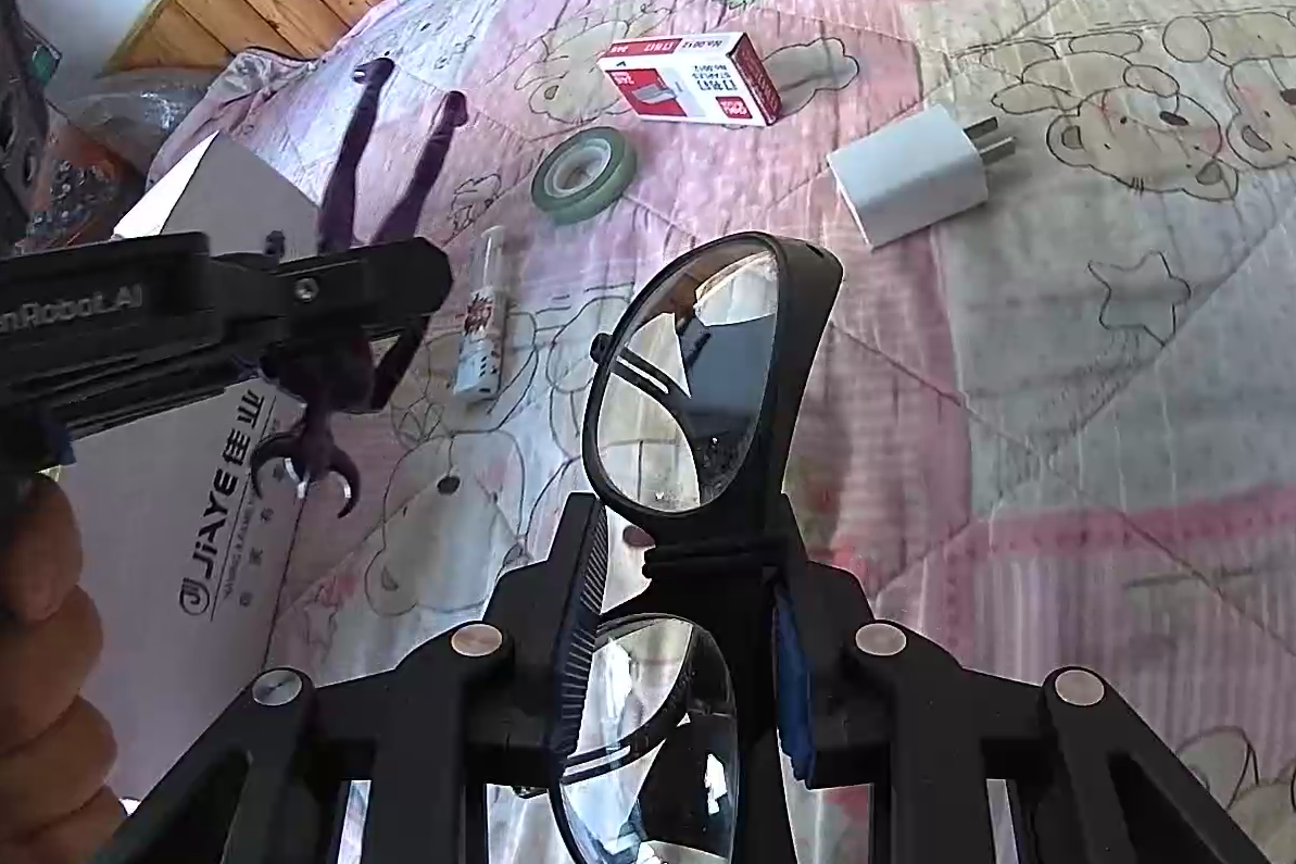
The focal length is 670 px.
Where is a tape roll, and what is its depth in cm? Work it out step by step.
Pixel: (588, 170)
Opposite edges: (545, 213), (623, 136)
Size in the image = sqrt((623 - 545)^2 + (213 - 136)^2) = 110 px
True size: about 4.6 cm
Depth = focal length * true size / size in the image = 670 * 4.6 / 110 = 28.0 cm
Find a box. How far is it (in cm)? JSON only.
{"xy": [684, 76], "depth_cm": 24.4}
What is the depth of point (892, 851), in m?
0.047
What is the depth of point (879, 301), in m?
0.188
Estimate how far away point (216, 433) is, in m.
0.238
